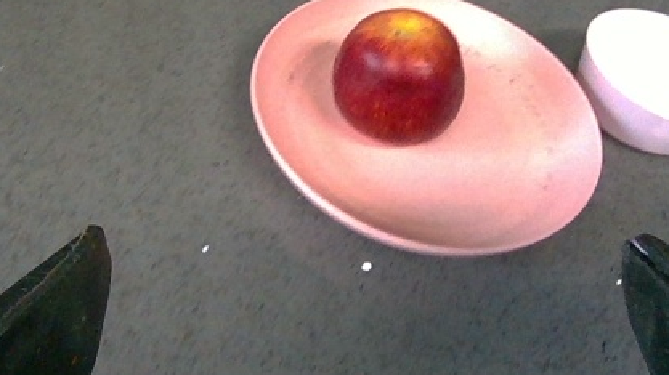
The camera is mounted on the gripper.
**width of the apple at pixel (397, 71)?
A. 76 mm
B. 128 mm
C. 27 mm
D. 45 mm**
A

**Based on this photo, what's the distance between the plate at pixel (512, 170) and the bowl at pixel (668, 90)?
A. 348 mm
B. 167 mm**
B

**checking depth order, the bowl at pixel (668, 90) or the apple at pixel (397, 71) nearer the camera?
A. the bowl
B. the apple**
B

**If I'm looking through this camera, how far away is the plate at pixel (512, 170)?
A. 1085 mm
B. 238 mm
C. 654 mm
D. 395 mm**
D

